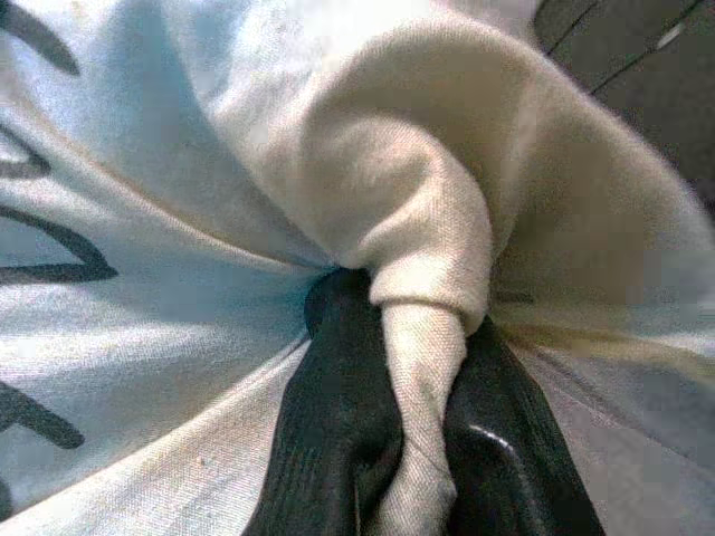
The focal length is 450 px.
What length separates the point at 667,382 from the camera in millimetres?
87

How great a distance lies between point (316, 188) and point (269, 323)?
0.129 feet

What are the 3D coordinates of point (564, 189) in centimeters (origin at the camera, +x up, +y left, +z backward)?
(1.2, -3.3, -7.3)

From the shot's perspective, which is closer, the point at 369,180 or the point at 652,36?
the point at 369,180

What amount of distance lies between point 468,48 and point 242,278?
0.057 m

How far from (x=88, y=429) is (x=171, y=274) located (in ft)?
0.105

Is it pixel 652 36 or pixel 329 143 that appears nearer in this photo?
pixel 329 143

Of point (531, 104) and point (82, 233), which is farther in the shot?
point (82, 233)

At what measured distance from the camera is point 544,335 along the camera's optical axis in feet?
0.325

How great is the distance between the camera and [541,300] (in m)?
0.101

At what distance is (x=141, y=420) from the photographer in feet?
0.284

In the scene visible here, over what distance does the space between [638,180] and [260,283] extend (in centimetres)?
6.7

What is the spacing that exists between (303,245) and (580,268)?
53 mm

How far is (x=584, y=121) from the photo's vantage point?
0.064 m

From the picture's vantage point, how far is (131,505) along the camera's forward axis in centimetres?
8.1

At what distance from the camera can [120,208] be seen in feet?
0.279

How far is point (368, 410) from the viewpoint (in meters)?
0.054

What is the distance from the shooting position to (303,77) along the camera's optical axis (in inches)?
2.43

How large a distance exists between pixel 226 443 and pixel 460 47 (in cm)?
7.8

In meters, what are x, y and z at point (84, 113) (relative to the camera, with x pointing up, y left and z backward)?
(0.027, 0.048, -0.080)

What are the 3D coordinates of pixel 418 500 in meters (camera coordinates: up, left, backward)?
(-0.030, -0.008, -0.058)

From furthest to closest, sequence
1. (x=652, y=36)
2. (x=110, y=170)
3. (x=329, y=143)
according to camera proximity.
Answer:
(x=652, y=36), (x=110, y=170), (x=329, y=143)

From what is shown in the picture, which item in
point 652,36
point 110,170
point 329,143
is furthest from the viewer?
point 652,36
